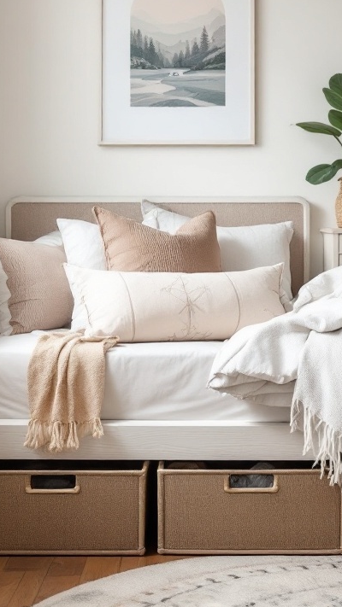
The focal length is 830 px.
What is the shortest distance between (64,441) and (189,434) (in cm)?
36

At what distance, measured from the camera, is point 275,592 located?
2134mm

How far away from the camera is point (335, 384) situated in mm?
2281

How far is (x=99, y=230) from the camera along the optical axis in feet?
10.3

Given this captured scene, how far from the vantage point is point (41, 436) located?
2429 mm

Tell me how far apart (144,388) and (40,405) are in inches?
12.2

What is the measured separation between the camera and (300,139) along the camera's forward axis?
3.48 m

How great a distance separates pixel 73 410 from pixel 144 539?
0.43m

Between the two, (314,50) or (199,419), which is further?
(314,50)

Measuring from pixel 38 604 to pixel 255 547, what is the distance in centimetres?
66

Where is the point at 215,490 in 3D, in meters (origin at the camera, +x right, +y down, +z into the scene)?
(0.13, 0.54, 2.43)

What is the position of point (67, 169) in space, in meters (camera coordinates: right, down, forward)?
(-0.43, -0.56, 3.47)

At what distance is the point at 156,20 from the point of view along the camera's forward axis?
3.41 metres

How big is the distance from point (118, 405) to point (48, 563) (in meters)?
0.48

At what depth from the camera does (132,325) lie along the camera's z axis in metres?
2.65

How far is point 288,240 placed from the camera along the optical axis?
335 centimetres

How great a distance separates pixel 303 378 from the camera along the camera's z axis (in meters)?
2.30

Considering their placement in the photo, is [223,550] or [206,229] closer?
[223,550]

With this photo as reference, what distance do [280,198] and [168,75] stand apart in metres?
0.70

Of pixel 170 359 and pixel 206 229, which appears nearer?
pixel 170 359

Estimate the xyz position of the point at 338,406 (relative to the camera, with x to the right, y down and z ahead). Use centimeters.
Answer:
(45, 28, 227)
